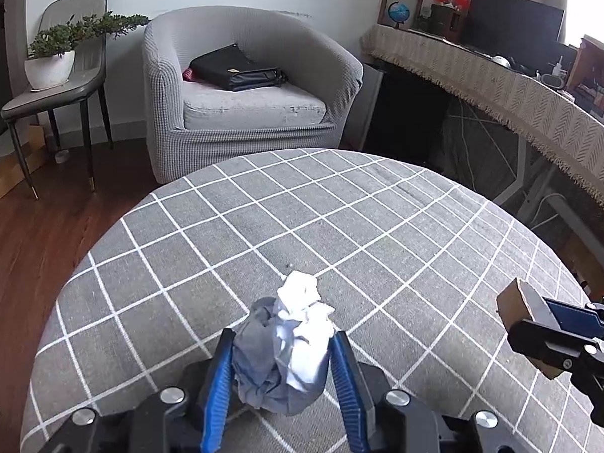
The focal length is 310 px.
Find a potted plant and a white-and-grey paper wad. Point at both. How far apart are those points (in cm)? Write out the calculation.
Potted plant: at (58, 56), depth: about 69.0 cm
White-and-grey paper wad: at (281, 357), depth: about 9.4 cm
Gap in the image plane: about 110.6 cm
Depth gap = 69.0 - 9.4 = 59.6 cm
Distance = sqrt(gap in the image plane^2 + depth gap^2) = sqrt(110.6^2 + 59.6^2) = 125.6 cm
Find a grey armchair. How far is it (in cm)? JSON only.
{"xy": [309, 112], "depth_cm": 92.0}
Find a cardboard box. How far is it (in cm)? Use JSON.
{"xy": [518, 302], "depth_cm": 12.4}
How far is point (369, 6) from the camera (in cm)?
109.3
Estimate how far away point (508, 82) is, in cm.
61.7
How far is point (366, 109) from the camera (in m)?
1.314
